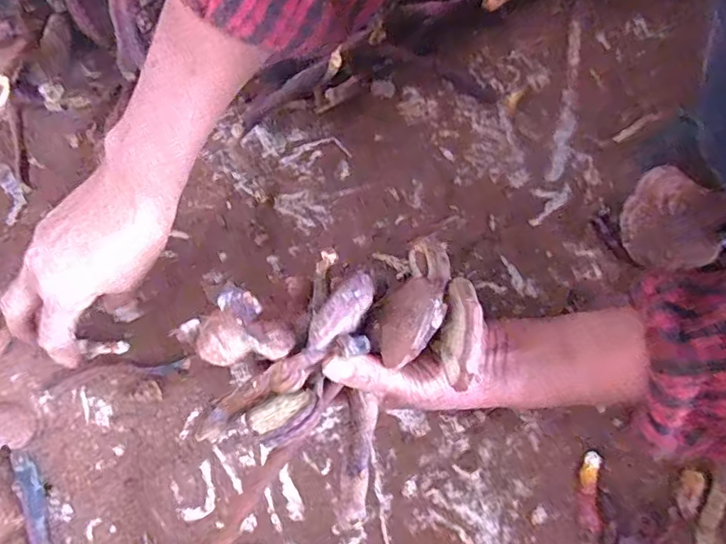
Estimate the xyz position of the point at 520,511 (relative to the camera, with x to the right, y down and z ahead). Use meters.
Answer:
(0.108, 0.165, 0.376)

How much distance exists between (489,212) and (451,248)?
0.045 m

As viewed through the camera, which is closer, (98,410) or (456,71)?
(98,410)

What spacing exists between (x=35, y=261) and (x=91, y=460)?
0.154 metres

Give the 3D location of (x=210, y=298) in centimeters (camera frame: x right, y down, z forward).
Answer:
(-11.5, 2.0, 40.3)

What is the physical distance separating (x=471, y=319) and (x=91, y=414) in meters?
0.279

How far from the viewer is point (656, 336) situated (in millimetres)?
294

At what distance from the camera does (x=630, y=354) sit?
1.017 feet

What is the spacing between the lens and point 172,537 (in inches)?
14.23

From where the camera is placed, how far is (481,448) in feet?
1.275

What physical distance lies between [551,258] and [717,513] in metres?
0.203

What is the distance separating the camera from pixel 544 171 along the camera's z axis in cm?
45.1

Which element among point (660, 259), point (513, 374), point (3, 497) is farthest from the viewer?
point (660, 259)

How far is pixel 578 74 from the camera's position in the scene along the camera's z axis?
47.7 centimetres

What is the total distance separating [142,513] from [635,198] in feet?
1.370

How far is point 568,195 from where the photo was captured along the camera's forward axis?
1.460 ft

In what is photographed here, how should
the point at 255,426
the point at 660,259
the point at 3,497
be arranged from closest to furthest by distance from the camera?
the point at 255,426 → the point at 3,497 → the point at 660,259

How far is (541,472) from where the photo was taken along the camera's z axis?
1.267 ft

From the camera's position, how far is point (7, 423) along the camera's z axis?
36.3 cm

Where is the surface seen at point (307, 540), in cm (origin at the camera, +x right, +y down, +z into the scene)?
(-3.8, 18.2, 36.7)

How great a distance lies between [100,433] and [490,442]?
0.277 meters

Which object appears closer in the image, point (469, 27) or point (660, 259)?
point (660, 259)

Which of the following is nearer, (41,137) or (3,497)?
(3,497)
